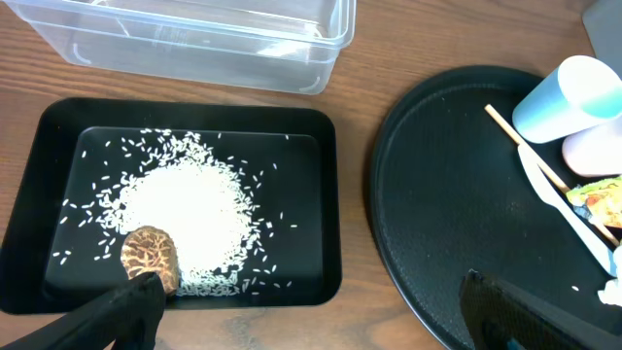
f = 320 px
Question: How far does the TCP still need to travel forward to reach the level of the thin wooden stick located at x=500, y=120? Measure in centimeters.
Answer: About 31.0 centimeters.

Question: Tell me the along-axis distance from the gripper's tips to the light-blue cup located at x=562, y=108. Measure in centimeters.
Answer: Looks like 24.9 centimeters.

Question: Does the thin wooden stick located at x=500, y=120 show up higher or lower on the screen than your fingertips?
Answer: The thin wooden stick located at x=500, y=120 is higher in the image.

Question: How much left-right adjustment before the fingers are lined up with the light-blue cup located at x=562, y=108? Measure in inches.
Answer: Probably 10.1 inches right.

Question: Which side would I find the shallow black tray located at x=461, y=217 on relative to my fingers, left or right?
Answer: Should be right.

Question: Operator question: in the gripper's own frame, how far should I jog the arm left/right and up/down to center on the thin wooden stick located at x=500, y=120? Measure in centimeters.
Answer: To line the gripper up with the thin wooden stick located at x=500, y=120 in its own frame, it should move 23.1 centimeters right and 3.7 centimeters down.

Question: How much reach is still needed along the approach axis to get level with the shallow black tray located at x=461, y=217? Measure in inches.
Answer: That'd be 8.6 inches.

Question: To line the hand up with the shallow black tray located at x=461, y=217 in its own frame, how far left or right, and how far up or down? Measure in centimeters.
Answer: Move the gripper 16.1 centimeters right and 12.0 centimeters down.

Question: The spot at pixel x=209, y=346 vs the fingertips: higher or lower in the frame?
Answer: The spot at pixel x=209, y=346 is lower in the frame.

